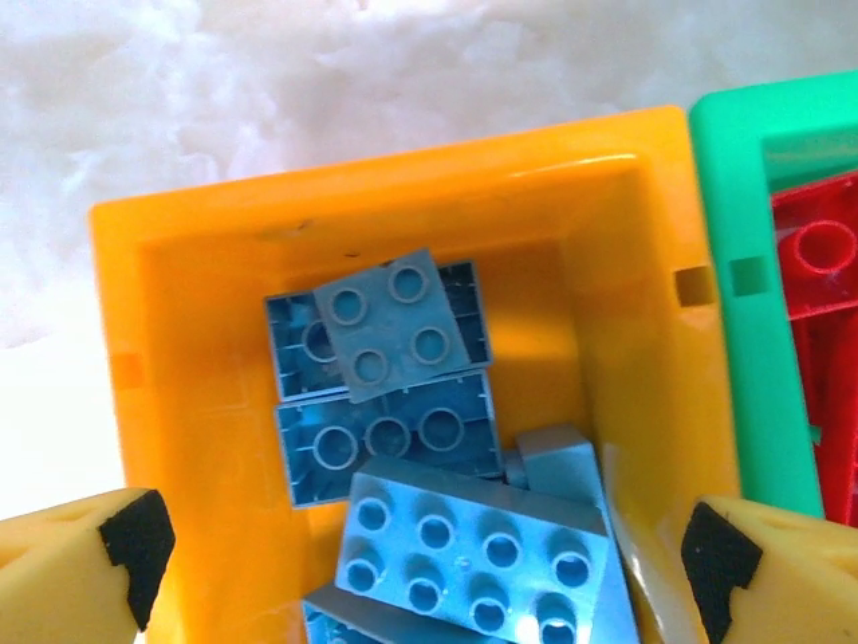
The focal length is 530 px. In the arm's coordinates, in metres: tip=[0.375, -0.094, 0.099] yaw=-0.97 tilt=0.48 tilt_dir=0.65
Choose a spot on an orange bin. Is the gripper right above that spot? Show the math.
Orange bin: at (577, 218)
Spot straight below the gripper: (429, 463)
Error right in the picture ≈ 0.040 m
Error up in the picture ≈ 0.066 m
Picture right, in the arm's axes = (cos(yaw), sin(yaw)) = (cos(-0.97), sin(-0.97)) = (0.565, -0.825)
Picture up, in the arm's axes = (-sin(yaw), cos(yaw)) = (0.825, 0.565)
Move = error right × picture right + error up × picture up = 0.040 × (0.565, -0.825) + 0.066 × (0.825, 0.565) = (0.077, 0.004) m
Target = tip + move = (0.375, -0.094) + (0.077, 0.004) = (0.452, -0.090) m
Length of the move = √(0.077² + 0.004²) = 0.077 m
Lined up (within 0.02 m)? 0.077 ≥ 0.02, so no
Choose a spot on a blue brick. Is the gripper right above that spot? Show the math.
Blue brick: at (436, 423)
Spot straight below the gripper: (429, 463)
Error right in the picture ≈ 0.003 m
Error up in the picture ≈ 0.009 m
Picture right, in the arm's axes = (cos(yaw), sin(yaw)) = (cos(-0.97), sin(-0.97)) = (0.565, -0.825)
Picture up, in the arm's axes = (-sin(yaw), cos(yaw)) = (0.825, 0.565)
Move = error right × picture right + error up × picture up = 0.003 × (0.565, -0.825) + 0.009 × (0.825, 0.565) = (0.009, 0.003) m
Target = tip + move = (0.375, -0.094) + (0.009, 0.003) = (0.384, -0.091) m
Length of the move = √(0.009² + 0.003²) = 0.009 m
Lined up (within 0.02 m)? 0.009 < 0.02, so yes
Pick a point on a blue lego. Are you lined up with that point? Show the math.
Blue lego: at (499, 560)
Spot straight below the gripper: (429, 463)
Error right in the picture ≈ 0.017 m
Error up in the picture ≈ -0.020 m
Picture right, in the arm's axes = (cos(yaw), sin(yaw)) = (cos(-0.97), sin(-0.97)) = (0.565, -0.825)
Picture up, in the arm's axes = (-sin(yaw), cos(yaw)) = (0.825, 0.565)
Move = error right × picture right + error up × picture up = 0.017 × (0.565, -0.825) + (-0.020) × (0.825, 0.565) = (-0.007, -0.025) m
Target = tip + move = (0.375, -0.094) + (-0.007, -0.025) = (0.368, -0.119) m
Length of the move = √((-0.007)² + (-0.025)²) = 0.026 m
Lined up (within 0.02 m)? 0.026 ≥ 0.02, so no
